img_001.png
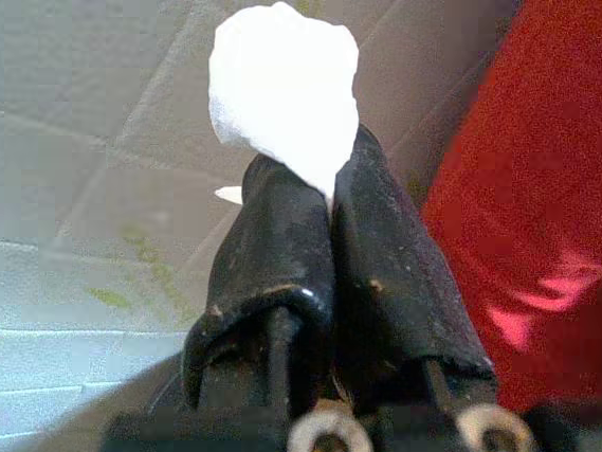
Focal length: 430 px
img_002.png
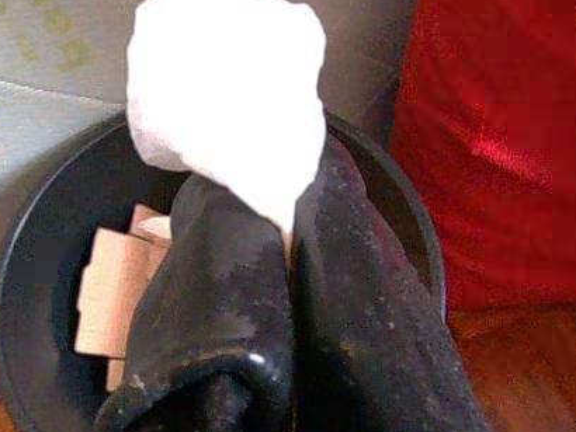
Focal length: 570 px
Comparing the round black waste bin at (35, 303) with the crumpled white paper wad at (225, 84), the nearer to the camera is the crumpled white paper wad.
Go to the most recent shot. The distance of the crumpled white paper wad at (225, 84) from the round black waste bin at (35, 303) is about 38.4cm.
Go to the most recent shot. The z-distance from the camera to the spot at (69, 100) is 39.1cm.
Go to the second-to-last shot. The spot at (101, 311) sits 37.3cm from the camera.
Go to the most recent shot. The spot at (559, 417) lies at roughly 60.8cm from the camera.
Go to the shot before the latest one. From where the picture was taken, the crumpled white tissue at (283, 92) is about 6.6cm away.
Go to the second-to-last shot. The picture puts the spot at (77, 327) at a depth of 38.0cm.
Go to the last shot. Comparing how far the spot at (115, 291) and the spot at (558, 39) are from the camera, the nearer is the spot at (558, 39).
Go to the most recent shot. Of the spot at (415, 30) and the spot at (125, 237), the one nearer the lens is the spot at (415, 30).
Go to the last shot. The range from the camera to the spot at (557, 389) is 62.1cm.
